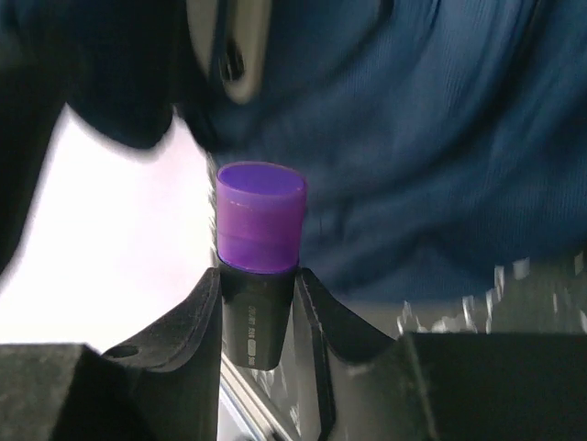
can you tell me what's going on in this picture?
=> a dark gripper is holding a small cylindrical object with a purple top and a black bottom, with blue fabric and a bright white area behind it.
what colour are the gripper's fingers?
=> black or dark grey
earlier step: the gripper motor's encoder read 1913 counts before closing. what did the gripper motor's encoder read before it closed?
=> it read 1913 counts.
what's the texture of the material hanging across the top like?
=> soft, with loose folds
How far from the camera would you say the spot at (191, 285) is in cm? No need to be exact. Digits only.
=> 59
